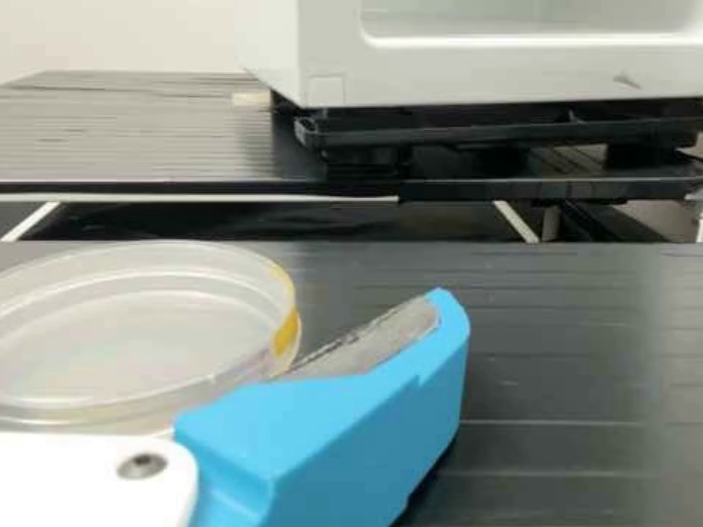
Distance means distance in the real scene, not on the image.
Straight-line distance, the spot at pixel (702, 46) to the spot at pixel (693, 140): 2 inches.
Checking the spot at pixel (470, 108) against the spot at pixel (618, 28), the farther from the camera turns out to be the spot at pixel (618, 28).
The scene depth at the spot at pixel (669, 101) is 16 inches.
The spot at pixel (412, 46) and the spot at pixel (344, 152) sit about 3 inches from each other.
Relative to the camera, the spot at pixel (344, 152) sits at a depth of 15 inches.
